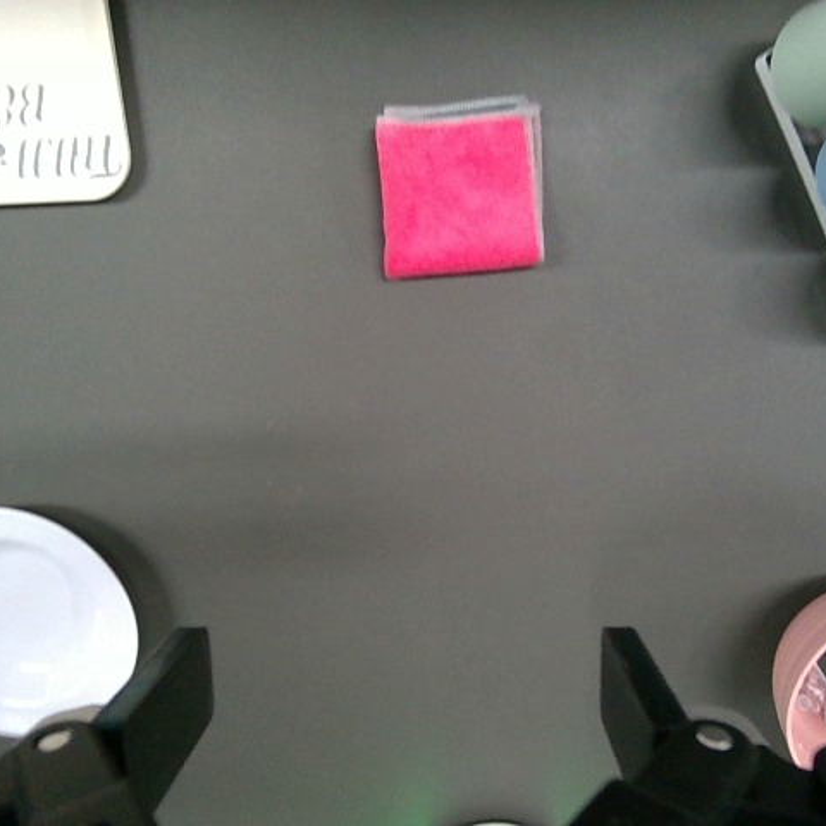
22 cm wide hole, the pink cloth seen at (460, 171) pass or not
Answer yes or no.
Yes.
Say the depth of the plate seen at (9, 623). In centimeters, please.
The depth is 59.1 cm.
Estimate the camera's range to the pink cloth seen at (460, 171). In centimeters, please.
Around 49.0 cm.
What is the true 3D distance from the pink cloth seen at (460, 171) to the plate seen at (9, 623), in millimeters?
roughly 552 mm
